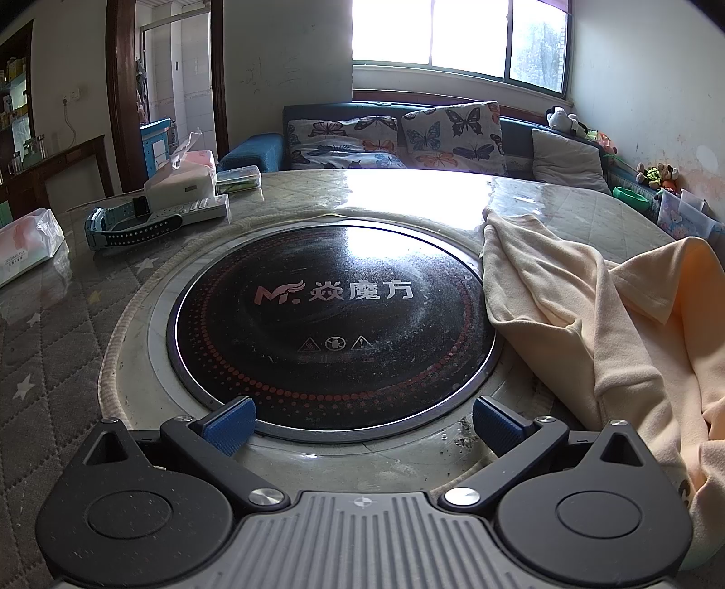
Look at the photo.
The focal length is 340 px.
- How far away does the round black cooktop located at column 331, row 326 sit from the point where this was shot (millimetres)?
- That's 210 mm.
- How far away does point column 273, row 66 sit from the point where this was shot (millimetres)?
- That's 1516 mm.
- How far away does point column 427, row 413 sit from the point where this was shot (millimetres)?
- That's 160 mm.
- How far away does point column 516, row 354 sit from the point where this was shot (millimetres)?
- That's 190 mm.
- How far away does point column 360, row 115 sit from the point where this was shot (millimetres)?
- That's 1663 mm.
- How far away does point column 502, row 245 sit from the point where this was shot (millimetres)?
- That's 276 mm.
